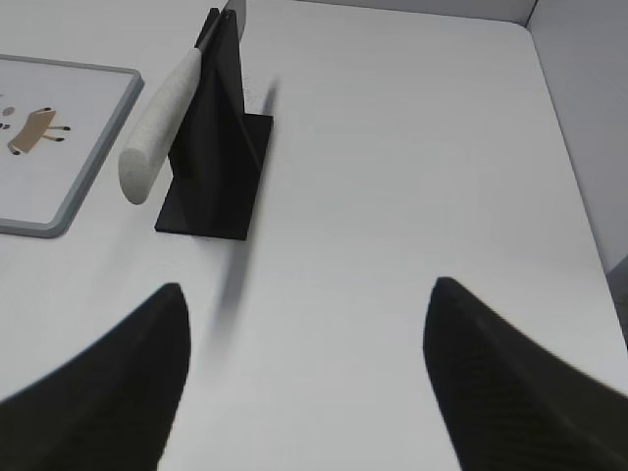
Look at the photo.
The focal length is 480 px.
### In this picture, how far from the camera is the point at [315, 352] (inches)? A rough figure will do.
14in

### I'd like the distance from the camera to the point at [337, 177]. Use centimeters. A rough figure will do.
47cm

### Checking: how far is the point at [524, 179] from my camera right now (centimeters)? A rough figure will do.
48cm

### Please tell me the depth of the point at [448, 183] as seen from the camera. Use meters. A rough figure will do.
0.47m

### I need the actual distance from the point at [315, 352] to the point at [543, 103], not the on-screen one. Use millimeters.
395mm

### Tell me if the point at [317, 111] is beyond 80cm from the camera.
no

